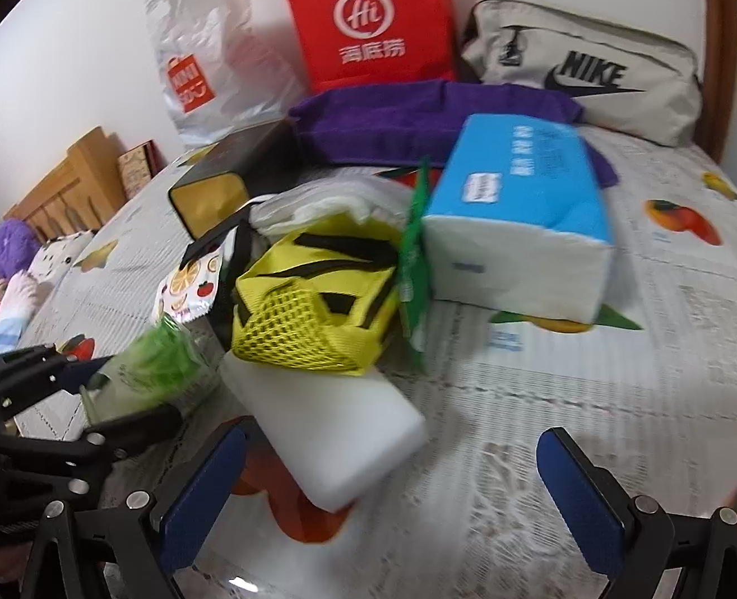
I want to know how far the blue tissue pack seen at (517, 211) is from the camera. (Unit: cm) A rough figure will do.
14
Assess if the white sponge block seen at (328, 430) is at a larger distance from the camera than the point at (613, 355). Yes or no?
no
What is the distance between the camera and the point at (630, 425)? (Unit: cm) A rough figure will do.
11
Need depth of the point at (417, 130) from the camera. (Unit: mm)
273
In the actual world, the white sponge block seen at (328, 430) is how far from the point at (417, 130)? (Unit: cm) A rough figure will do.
26
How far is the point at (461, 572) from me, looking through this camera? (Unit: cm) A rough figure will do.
9
